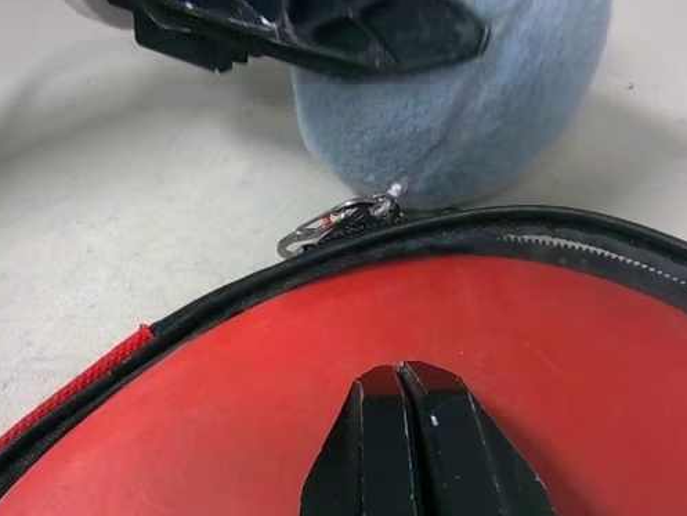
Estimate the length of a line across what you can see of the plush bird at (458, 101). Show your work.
Real span: about 7.3 cm
Edge pixels: (327, 162), (605, 34)
Span in the image = sqrt((605 - 327)^2 + (162 - 34)^2) = 306 px
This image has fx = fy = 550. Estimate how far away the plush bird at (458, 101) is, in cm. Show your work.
Depth = focal length * real span / span in the image = 550 * 7.3 / 306 = 13.1 cm
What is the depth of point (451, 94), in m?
0.121
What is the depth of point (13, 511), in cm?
10.5
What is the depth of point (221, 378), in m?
0.117
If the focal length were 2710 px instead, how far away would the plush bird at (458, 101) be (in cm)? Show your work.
Depth = focal length * real span / span in the image = 2710 * 7.3 / 306 = 64.7 cm
